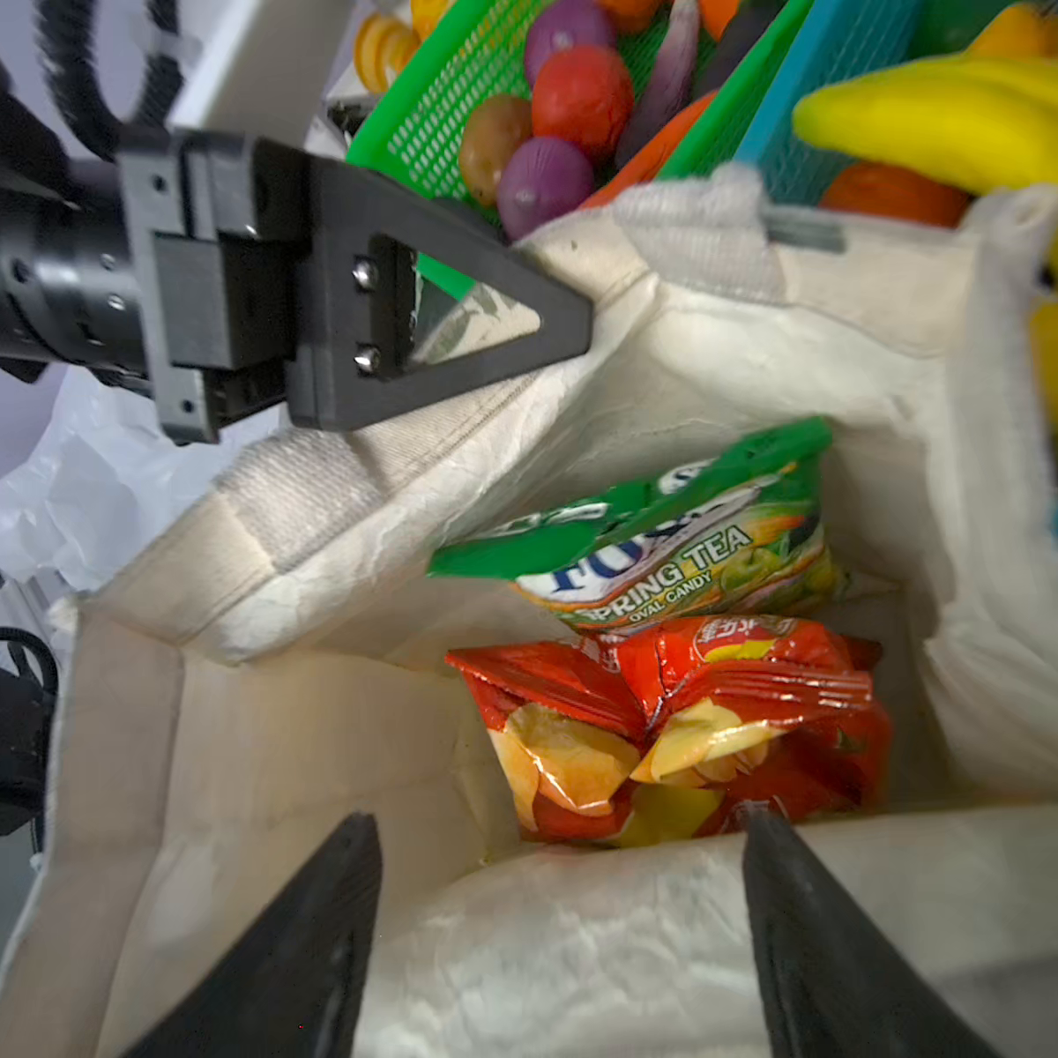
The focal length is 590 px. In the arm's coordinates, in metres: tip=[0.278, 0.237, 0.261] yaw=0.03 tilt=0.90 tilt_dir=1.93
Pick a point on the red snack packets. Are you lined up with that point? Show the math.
Red snack packets: at (674, 724)
Going straight down, the gripper lands at: (690, 795)
Offset right in the image ~ -0.001 m
Offset up in the image ~ 0.022 m
Image right, in the arm's axes = (cos(yaw), sin(yaw)) = (cos(0.03), sin(0.03)) = (1.000, 0.030)
Image up, in the arm's axes = (-sin(yaw), cos(yaw)) = (-0.030, 1.000)
Move = offset right * image right + offset up * image up = -0.001 * (1.000, 0.030) + 0.022 * (-0.030, 1.000) = (-0.002, 0.022) m
Target = tip + move = (0.278, 0.237) + (-0.002, 0.022) = (0.276, 0.259) m
Length of the move = sqrt((-0.002)**2 + 0.022**2) = 0.022 m
Lined up (within 0.02 m)? 0.022 >= 0.02, so no
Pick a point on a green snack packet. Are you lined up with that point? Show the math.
Green snack packet: at (666, 540)
Going straight down, the gripper lands at: (690, 795)
Offset right in the image ~ 0.006 m (as if seen from straight overhead; perspective puts the point's pixel left of the landing spot)
Offset up in the image ~ 0.073 m
Image right, in the arm's axes = (cos(yaw), sin(yaw)) = (cos(0.03), sin(0.03)) = (1.000, 0.030)
Image up, in the arm's axes = (-sin(yaw), cos(yaw)) = (-0.030, 1.000)
Move = offset right * image right + offset up * image up = 0.006 * (1.000, 0.030) + 0.073 * (-0.030, 1.000) = (0.004, 0.073) m
Target = tip + move = (0.278, 0.237) + (0.004, 0.073) = (0.282, 0.310) m
Length of the move = sqrt(0.004**2 + 0.073**2) = 0.073 m
Lined up (within 0.02 m)? 0.073 >= 0.02, so no
